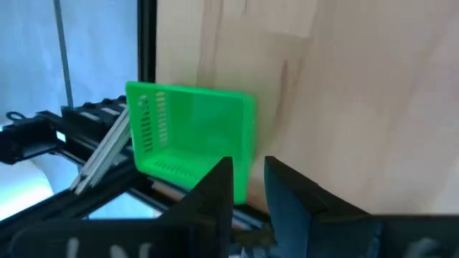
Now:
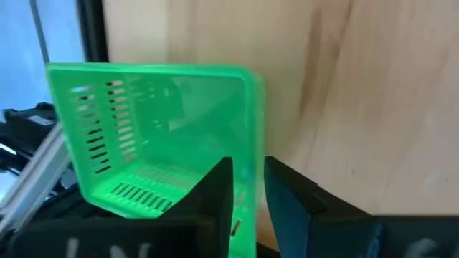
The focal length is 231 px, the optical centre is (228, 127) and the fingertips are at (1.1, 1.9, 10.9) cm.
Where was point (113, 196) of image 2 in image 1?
[156, 166]
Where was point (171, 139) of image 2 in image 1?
[192, 132]
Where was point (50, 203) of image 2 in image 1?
[113, 170]
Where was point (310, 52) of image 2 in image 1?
[282, 82]
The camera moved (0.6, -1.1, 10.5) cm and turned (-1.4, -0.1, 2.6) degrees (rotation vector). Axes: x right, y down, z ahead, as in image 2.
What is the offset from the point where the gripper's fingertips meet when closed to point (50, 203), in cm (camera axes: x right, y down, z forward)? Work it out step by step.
Same point in image 1: (113, 170)
Lens distortion: small
Without the rotation = (113, 170) rotated by (1.4, 0.1, -2.6) degrees = (116, 169)
Shift in x = 116 - 50 = 66 px
Pixels from centre = 116 - 228 = -112 px
Depth = (focal length * move right - pixels from centre * move ahead) / shift = (231 * 0.6 - (-112) * 10.5) / 66 = (138.6 - (-1176)) / 66 = 1314.6 / 66 = 19.9 cm
Right of the camera ~ -15.6 cm
Down from the camera ~ 6.7 cm
From the fingertips = (right, down, depth) - fingertips = (-15.6, 6.7, 19.9) - (1.1, 1.9, 10.9) = (-16.7, 4.8, 9.0) cm
If I closed now, would that point be between the fingertips? no
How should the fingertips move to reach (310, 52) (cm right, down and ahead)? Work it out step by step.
Same point in image 1: (282, 82)
Lens distortion: small
Without the rotation = (282, 82) rotated by (1.4, 0.1, -2.6) degrees = (280, 74)
Shift in x = 280 - 310 = -30 px
Pixels from centre = 280 - 228 = 52 px
Depth = (focal length * move right - pixels from centre * move ahead) / shift = (231 * 0.6 - 52 * 10.5) / (-30) = (138.6 - 546) / (-30) = -407.4 / (-30) = 13.6 cm
Right of the camera = (x - centre x) * depth / focal length = (310 - 228) * 13.6 / 231 = 4.8 cm
Down from the camera = (y - centre y) * depth / focal length = (52 - 127) * 13.6 / 231 = -4.4 cm
From the fingertips = (right, down, depth) - fingertips = (4.8, -4.4, 13.6) - (1.1, 1.9, 10.9) = (3.7, -6.3, 2.7) cm
If I closed now, would that point be between the fingertips? no
